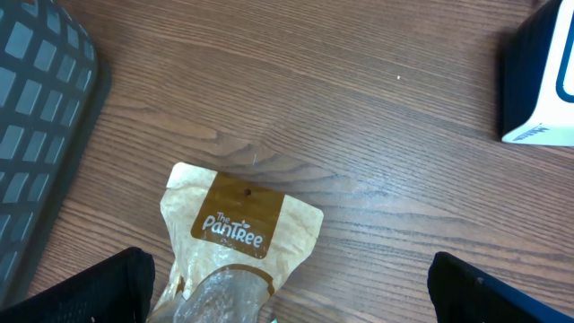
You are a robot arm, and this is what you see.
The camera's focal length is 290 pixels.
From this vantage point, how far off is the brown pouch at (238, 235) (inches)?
9.8 inches

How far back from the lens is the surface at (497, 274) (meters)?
0.279 meters

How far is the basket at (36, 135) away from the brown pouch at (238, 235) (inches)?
7.2 inches

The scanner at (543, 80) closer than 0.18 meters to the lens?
no

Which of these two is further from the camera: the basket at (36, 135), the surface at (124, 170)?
the surface at (124, 170)

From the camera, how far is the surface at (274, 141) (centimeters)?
30.6 centimeters

